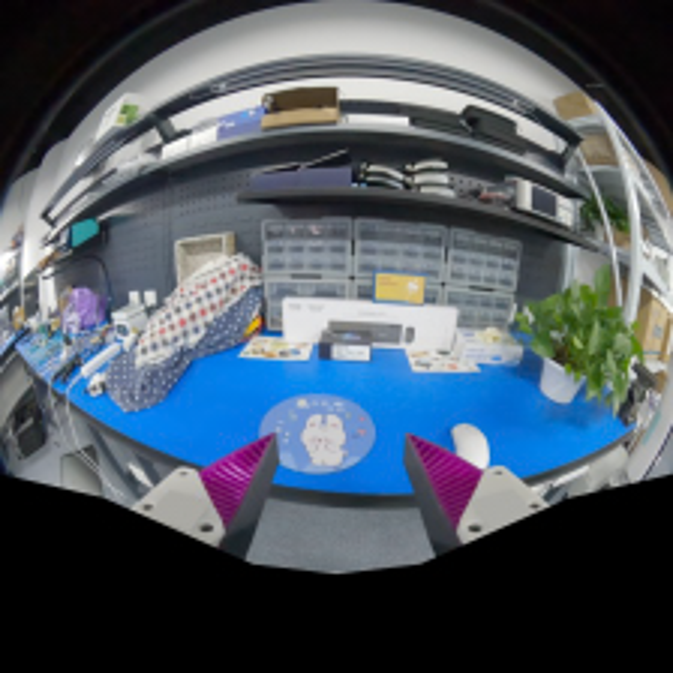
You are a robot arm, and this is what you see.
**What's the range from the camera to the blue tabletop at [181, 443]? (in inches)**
roughly 15.7 inches

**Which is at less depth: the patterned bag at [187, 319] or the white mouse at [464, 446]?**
the white mouse

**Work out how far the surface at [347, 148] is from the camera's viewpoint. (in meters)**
roughly 0.755 meters

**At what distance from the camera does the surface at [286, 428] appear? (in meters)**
roughly 0.463 meters

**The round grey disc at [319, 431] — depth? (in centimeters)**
roughly 45.9 centimeters

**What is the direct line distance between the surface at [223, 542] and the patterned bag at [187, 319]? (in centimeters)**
roughly 72.4 centimeters

